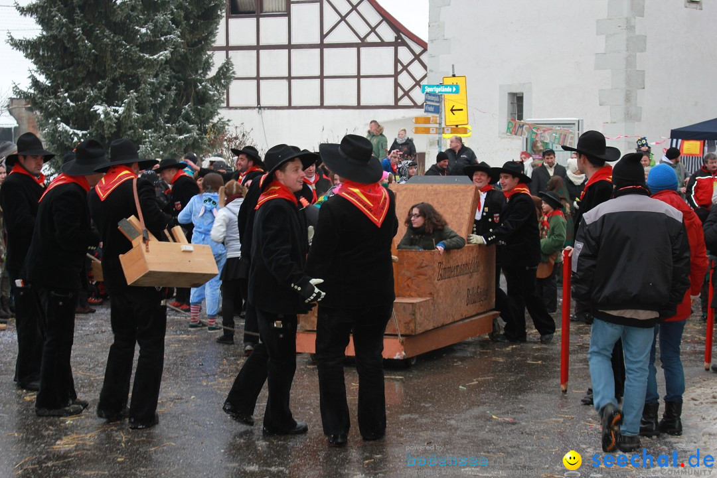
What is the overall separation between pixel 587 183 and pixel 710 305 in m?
1.61

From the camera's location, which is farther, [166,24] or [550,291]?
[166,24]

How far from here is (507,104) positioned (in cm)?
2142

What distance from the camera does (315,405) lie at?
7070 millimetres

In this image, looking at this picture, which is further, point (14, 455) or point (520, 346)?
point (520, 346)

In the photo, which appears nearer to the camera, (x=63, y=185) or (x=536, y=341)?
(x=63, y=185)

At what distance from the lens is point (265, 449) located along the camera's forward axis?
5.96 m

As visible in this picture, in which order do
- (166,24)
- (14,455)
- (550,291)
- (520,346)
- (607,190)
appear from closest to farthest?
1. (14,455)
2. (607,190)
3. (520,346)
4. (550,291)
5. (166,24)

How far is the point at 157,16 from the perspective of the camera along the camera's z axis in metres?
22.4

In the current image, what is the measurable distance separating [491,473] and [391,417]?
1.40 m

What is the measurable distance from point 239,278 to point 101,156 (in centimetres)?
309

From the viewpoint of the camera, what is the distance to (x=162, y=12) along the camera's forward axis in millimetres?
22672

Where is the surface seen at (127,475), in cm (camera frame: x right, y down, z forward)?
(-139, 142, 546)

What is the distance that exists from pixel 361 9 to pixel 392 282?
2724 cm

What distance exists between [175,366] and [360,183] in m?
3.46

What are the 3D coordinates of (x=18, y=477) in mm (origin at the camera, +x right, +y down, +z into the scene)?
(-2037, 1428, 5449)

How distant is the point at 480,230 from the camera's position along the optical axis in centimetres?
1015

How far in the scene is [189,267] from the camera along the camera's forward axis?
618 centimetres

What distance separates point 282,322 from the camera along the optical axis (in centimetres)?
605

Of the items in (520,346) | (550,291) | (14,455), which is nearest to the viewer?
(14,455)

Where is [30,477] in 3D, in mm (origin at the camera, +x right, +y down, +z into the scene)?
(-1965, 1428, 5449)

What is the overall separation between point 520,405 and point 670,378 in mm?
1207

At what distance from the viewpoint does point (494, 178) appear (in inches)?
401
